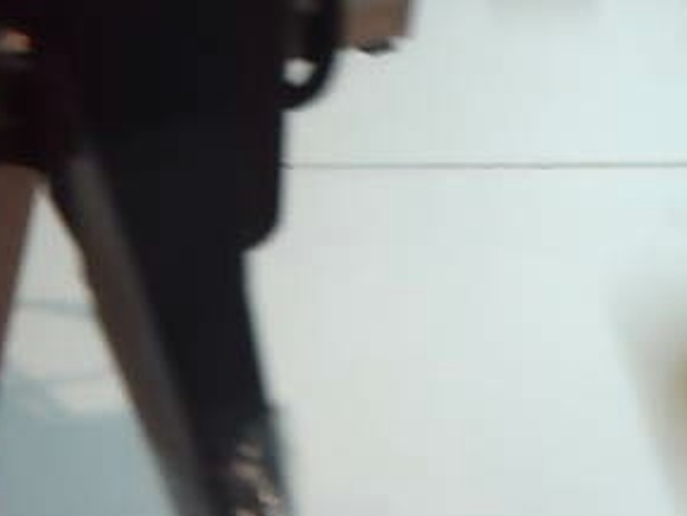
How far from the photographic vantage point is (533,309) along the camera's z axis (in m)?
0.43

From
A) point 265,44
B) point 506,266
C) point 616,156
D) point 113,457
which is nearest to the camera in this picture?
point 265,44

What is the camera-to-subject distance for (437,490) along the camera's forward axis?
36.4 centimetres

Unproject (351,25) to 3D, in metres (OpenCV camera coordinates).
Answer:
(0.001, -0.033, 0.157)

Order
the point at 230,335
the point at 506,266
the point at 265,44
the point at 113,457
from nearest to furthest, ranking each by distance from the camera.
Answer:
the point at 230,335 < the point at 265,44 < the point at 113,457 < the point at 506,266

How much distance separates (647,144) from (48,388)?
0.29 metres

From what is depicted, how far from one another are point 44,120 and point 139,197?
42 millimetres

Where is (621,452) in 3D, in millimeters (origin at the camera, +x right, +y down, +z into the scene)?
(98, 69, 374)

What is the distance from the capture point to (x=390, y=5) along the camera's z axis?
0.526 feet

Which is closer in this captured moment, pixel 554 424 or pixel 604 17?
pixel 554 424

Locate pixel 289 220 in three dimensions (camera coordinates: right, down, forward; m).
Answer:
(-0.022, -0.015, 0.467)

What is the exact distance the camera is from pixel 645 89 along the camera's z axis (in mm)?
541

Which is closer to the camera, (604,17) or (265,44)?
(265,44)

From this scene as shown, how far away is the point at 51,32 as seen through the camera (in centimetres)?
12.4

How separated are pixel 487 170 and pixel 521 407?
139 mm

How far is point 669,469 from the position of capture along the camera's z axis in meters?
0.37

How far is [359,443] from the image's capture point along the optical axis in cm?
38.0

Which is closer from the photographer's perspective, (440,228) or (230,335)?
(230,335)

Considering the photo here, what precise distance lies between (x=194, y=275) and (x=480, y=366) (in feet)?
1.00

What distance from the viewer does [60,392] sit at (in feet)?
1.31

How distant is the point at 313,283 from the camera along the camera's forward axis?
439 millimetres

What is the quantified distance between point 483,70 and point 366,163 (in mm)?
97

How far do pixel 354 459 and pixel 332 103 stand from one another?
20.9 centimetres
